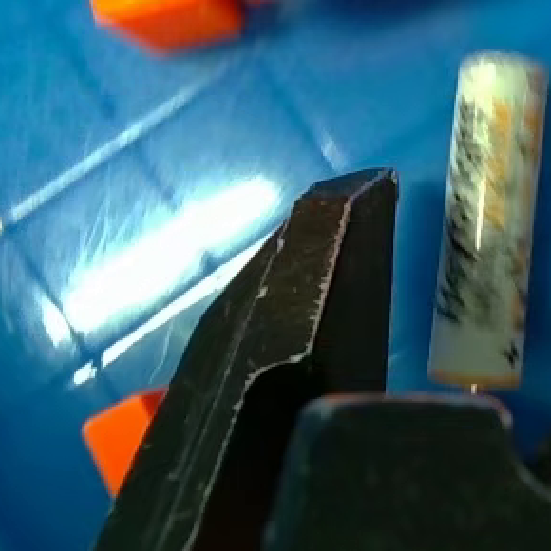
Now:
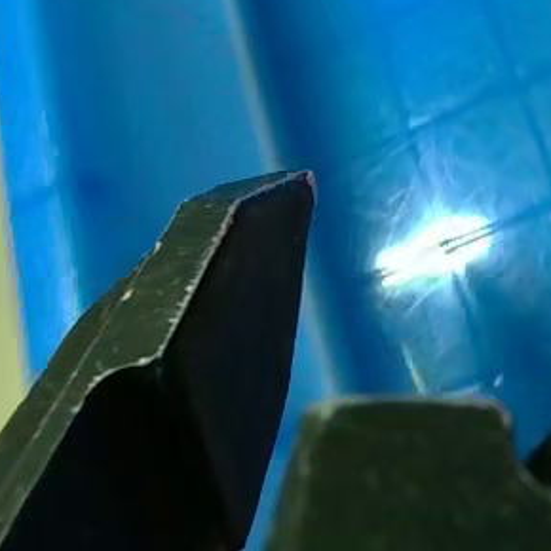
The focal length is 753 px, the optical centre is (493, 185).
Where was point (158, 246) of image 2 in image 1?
on the gripper
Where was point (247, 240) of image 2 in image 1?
on the gripper
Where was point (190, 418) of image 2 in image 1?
on the gripper
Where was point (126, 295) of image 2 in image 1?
on the gripper
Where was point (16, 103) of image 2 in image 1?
out of view
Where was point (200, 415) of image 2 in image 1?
on the gripper
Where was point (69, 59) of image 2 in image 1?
out of view
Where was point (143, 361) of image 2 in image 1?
on the gripper
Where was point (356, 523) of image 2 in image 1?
on the gripper
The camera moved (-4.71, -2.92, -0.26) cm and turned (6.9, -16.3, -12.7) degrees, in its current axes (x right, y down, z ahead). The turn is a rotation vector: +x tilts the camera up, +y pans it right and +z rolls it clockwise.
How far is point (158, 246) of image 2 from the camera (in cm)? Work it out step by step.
Match in image 1: it moves with the camera, so can't triangulate
Estimated depth: about 7.1 cm
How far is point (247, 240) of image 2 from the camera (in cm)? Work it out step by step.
Match in image 1: it moves with the camera, so can't triangulate
Estimated depth: about 7.8 cm
